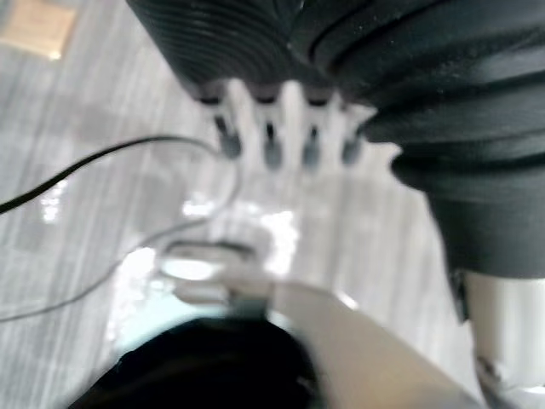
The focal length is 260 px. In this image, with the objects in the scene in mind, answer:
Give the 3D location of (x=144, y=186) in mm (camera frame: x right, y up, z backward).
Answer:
(-265, 51, -501)

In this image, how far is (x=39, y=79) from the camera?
471mm

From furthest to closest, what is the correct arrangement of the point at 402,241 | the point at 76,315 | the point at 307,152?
1. the point at 402,241
2. the point at 76,315
3. the point at 307,152

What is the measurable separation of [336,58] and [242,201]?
0.49m

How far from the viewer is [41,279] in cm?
44.8

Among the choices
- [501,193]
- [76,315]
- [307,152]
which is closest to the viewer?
[501,193]

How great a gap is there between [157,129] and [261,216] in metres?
0.27

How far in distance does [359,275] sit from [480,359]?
55.7 cm

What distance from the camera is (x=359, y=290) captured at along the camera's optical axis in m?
0.61

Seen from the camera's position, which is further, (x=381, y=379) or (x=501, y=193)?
(x=381, y=379)

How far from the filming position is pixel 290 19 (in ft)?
0.20

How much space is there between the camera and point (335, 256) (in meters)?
0.60

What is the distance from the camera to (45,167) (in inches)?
18.23

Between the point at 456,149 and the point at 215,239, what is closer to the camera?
the point at 456,149

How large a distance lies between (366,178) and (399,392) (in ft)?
1.75

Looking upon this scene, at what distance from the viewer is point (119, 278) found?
48.0 cm

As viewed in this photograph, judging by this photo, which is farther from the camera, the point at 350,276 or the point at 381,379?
the point at 350,276

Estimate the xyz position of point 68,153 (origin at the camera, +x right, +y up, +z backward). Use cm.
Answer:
(-39.0, 10.8, -47.4)

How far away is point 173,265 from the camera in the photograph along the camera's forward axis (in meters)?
0.50

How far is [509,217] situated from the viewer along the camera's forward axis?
5.7 cm

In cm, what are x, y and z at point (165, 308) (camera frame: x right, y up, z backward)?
(-8.5, -7.1, -19.0)

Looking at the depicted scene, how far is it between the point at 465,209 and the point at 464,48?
0.04m

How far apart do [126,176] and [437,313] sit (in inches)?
31.06
